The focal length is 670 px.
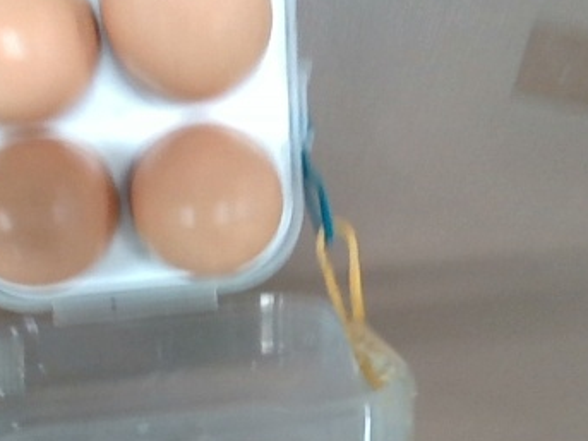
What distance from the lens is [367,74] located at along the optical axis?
0.225 meters

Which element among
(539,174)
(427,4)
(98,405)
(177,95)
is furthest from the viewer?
(539,174)

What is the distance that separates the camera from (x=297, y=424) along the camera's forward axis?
0.124 m

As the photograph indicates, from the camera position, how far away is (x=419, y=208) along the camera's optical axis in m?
0.239

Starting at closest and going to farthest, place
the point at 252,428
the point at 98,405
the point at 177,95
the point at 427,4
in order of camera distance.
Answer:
the point at 252,428
the point at 177,95
the point at 98,405
the point at 427,4

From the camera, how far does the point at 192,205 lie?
0.548 ft

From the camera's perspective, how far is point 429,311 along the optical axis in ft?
0.820

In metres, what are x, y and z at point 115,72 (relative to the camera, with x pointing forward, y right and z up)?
(0.171, -0.046, 0.038)

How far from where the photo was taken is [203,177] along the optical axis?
169 millimetres

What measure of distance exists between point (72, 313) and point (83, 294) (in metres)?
0.011

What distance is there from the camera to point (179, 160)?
170 millimetres

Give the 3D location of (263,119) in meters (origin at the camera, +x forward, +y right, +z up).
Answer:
(0.181, -0.009, 0.027)

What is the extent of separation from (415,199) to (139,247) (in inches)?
4.10

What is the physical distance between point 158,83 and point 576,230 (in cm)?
16.7

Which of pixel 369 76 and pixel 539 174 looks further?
pixel 539 174

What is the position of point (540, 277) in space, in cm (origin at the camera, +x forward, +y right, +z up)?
(25.6, 8.9, -2.1)

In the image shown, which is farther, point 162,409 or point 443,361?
point 443,361

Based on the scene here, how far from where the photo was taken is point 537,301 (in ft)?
0.847

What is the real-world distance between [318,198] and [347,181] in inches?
0.47

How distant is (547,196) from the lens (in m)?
0.249

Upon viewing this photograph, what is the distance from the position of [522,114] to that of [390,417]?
111 millimetres

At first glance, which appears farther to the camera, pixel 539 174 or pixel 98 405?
pixel 539 174

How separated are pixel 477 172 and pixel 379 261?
4.5cm
